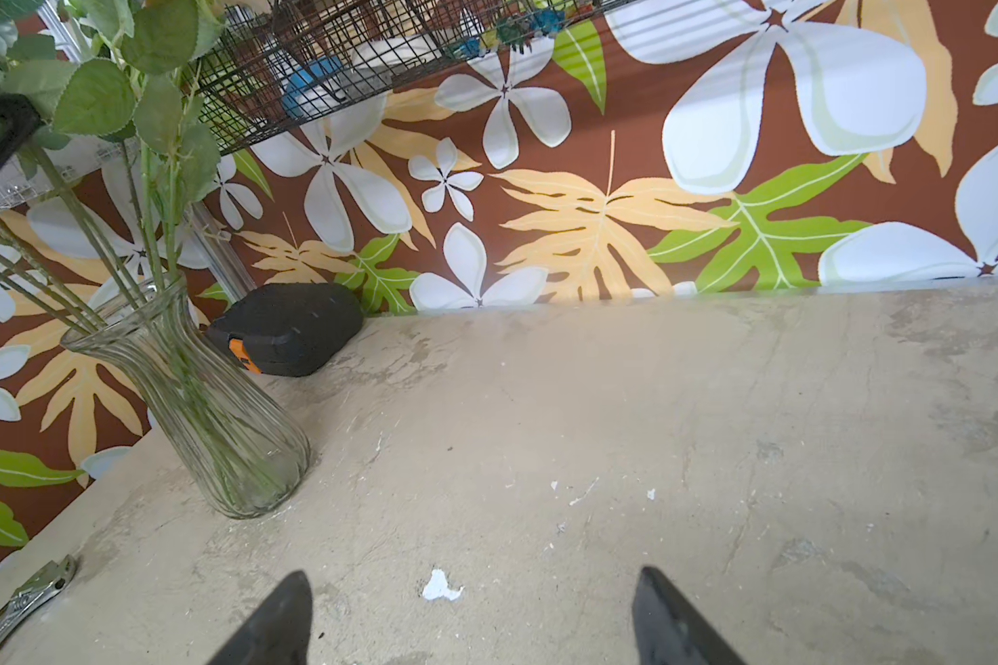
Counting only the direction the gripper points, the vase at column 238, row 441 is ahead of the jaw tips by 261 mm.
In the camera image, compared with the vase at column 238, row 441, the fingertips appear lower.
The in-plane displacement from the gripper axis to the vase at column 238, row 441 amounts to 209 mm left and 174 mm down.
